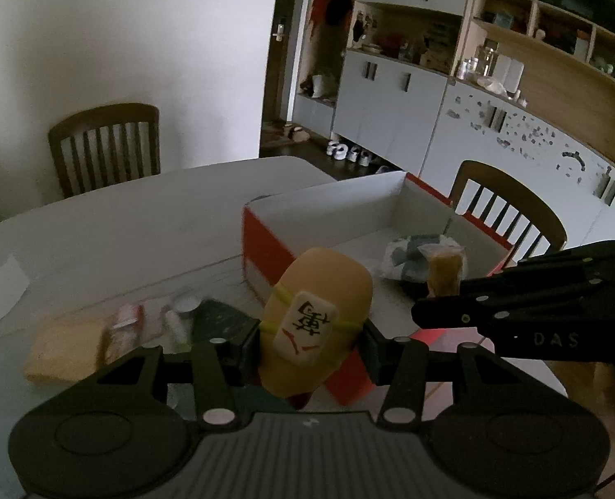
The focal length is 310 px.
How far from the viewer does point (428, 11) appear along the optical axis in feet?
5.05

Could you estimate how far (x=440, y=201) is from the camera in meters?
0.41

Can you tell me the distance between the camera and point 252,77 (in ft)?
3.87

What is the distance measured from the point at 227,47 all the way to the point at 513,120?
1.56 metres

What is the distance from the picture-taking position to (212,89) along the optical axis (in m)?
1.11

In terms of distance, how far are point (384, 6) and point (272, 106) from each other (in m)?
1.59

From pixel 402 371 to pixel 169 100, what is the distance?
1273 millimetres

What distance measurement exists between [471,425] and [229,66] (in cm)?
135.3

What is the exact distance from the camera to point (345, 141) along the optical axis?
2.64 metres

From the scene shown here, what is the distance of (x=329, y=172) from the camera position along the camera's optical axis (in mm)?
2385

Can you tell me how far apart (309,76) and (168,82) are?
7.124 ft

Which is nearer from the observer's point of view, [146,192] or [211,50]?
[146,192]

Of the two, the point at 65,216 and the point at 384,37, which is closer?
the point at 65,216

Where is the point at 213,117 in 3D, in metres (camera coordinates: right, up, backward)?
(-0.404, 0.570, -1.197)

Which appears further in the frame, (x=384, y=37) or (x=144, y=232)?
(x=384, y=37)

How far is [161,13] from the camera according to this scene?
774 millimetres

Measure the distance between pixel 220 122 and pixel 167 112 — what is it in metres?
0.25

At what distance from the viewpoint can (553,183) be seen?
1300mm

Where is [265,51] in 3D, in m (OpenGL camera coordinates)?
(-0.183, 0.856, -1.128)

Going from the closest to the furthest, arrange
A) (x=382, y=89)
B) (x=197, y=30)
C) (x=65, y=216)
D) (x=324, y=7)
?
(x=65, y=216), (x=197, y=30), (x=382, y=89), (x=324, y=7)

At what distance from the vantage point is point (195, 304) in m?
0.33

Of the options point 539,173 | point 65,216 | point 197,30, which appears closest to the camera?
point 65,216

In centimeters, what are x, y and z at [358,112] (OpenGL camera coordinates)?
(41.2, 111.7, -231.8)
